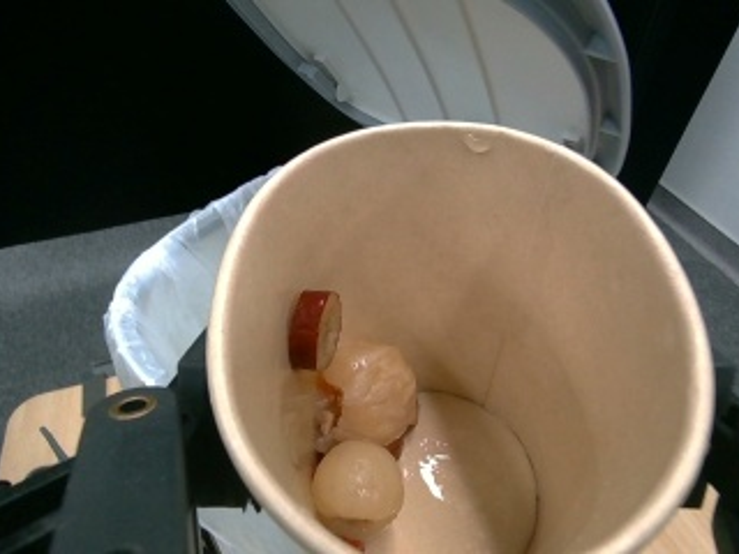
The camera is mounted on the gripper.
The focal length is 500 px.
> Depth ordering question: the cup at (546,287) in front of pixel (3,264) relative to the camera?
yes
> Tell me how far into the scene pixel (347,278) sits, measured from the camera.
0.4 feet
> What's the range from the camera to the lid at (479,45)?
0.7 feet
